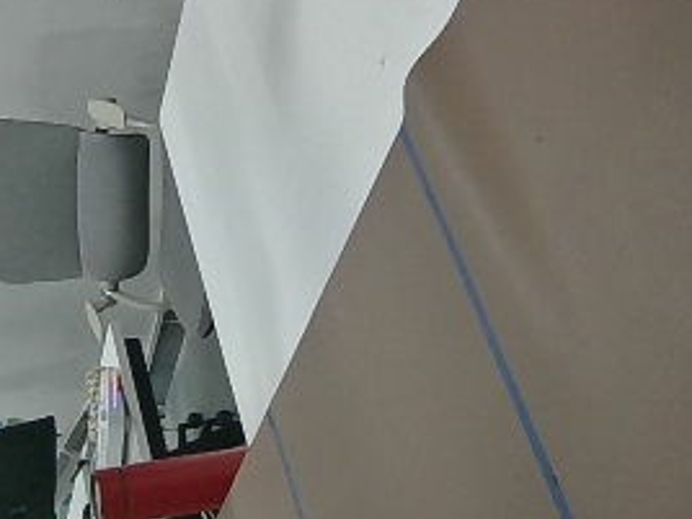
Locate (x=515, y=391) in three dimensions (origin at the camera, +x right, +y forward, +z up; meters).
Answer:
(0.097, 0.698, -0.076)

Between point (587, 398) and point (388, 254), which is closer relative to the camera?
point (587, 398)

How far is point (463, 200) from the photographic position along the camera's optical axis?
72.8cm

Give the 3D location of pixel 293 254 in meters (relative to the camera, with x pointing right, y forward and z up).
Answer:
(-0.058, 1.308, 0.006)

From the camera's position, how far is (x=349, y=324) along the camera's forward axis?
0.92m

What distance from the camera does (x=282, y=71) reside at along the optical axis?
1283mm

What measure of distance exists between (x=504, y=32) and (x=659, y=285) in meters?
0.18

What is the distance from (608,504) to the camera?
24.54 inches

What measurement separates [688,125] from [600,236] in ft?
0.28

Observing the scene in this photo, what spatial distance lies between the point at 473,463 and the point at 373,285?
16.9 cm

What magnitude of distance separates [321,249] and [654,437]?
67.4 centimetres

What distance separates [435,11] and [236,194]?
0.57m

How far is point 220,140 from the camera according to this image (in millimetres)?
1511

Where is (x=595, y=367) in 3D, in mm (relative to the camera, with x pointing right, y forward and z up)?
(127, 620, -56)

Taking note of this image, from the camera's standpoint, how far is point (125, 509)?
127.9cm

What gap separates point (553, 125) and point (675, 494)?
19.6 cm

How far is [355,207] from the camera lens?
1.14 meters

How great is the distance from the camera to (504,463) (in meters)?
0.71

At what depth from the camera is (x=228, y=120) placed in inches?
57.84
